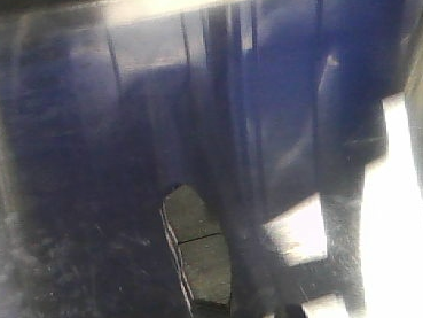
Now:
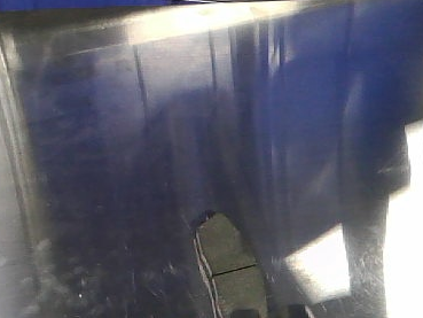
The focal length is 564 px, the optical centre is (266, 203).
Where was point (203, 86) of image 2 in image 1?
[176, 64]
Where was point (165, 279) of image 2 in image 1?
[133, 248]
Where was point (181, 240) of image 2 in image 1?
[149, 211]
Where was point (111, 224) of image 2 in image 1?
[80, 197]
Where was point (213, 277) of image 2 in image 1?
[179, 244]
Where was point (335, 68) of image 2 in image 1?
[302, 47]
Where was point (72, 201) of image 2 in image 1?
[41, 176]
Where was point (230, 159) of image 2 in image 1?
[198, 134]
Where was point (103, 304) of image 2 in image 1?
[72, 273]
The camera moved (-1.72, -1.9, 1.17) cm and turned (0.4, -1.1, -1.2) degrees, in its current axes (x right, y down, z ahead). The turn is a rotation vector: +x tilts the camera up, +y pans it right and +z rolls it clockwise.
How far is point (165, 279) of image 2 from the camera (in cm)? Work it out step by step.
Match in image 1: (133, 248)
Lens distortion: small
Without the rotation = (133, 248) rotated by (-0.4, 1.1, 1.2) degrees = (143, 249)
Shift in y = 249 − 279 = -30 px
Pixels from centre = 249 − 203 = 46 px
Depth = (focal length × move down − pixels from centre × move ahead) / shift = (564 × (-1.9) − 46 × 1.17) / (-30) = (-1071.6 − 53.82) / (-30) = -1125.42 / (-30) = 37.5 cm
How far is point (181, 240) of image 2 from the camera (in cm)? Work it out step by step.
Match in image 1: (149, 211)
Lens distortion: small
Without the rotation = (149, 211) rotated by (-0.4, 1.1, 1.2) degrees = (160, 213)
Shift in y = 213 − 240 = -27 px
Pixels from centre = 213 − 203 = 10 px
Depth = (focal length × move down − pixels from centre × move ahead) / shift = (564 × (-1.9) − 10 × 1.17) / (-27) = (-1071.6 − 11.7) / (-27) = -1083.3 / (-27) = 40.1 cm
